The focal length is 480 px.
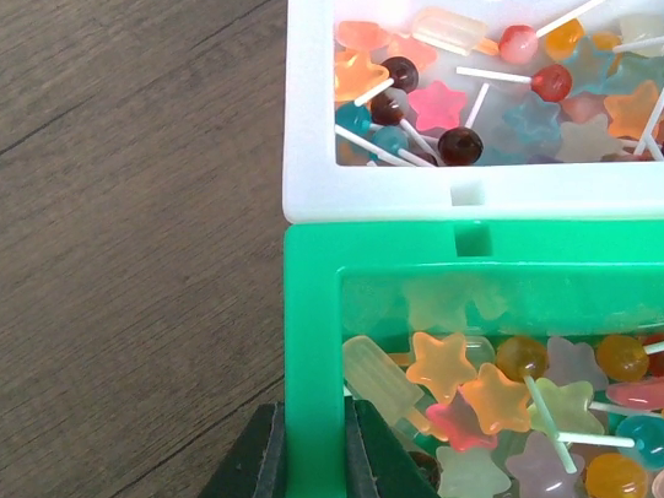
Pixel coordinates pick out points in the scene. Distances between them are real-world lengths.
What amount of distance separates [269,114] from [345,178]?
0.371 feet

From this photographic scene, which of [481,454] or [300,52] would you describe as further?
[481,454]

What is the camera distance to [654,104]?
172 mm

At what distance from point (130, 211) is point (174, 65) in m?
0.066

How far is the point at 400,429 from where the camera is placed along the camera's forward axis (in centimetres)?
14.1

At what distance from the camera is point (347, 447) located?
7.3 cm

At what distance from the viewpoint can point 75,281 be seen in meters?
0.167

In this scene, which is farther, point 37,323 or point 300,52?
point 37,323

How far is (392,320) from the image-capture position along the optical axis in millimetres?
130

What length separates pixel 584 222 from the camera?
8.6 cm

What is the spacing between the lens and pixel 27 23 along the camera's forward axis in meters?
0.204

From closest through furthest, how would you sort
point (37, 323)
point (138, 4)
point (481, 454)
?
point (481, 454), point (37, 323), point (138, 4)

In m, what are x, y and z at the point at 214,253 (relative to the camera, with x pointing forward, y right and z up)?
(0.171, -0.042, -0.002)

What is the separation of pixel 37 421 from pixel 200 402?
0.054 meters

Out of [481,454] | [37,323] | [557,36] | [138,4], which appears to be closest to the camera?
[481,454]

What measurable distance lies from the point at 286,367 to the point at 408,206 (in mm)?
35

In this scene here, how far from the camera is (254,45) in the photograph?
20.0cm

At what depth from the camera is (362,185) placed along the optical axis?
0.286 feet

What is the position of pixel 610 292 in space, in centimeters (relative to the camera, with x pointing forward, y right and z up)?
(10.9, 6.2, -1.0)

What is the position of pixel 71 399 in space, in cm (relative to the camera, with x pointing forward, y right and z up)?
(15.4, -8.6, -5.0)

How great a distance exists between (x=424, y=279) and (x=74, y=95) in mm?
172

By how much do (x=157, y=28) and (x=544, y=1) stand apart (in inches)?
6.07

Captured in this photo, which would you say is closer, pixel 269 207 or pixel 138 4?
pixel 269 207
